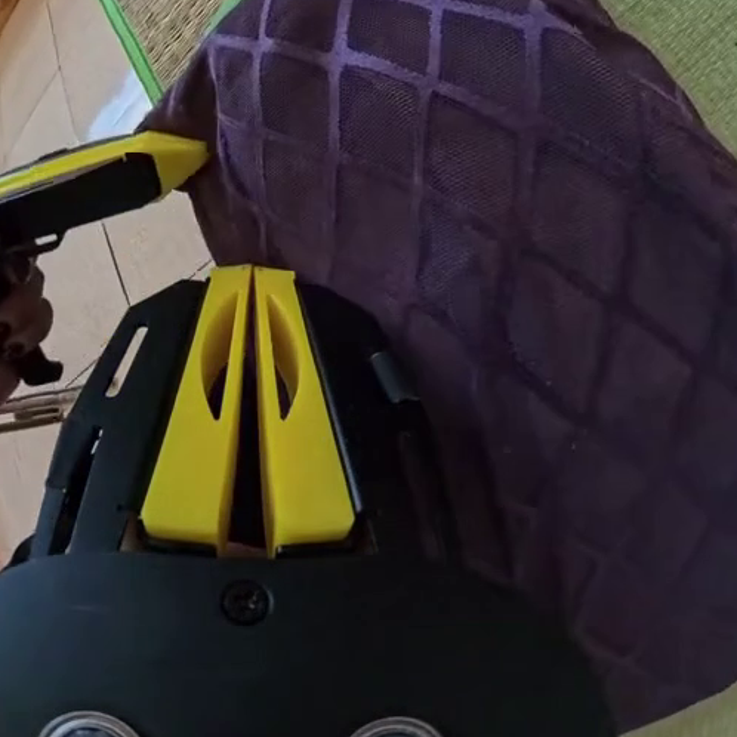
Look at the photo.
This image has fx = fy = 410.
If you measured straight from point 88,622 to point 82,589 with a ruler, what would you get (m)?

0.005 metres.

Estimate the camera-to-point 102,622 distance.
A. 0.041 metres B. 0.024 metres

A.

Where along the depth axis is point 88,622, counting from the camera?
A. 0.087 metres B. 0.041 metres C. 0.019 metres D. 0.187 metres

B.

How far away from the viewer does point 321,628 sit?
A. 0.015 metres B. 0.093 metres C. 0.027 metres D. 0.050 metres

D.

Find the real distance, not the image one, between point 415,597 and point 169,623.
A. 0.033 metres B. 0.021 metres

A.

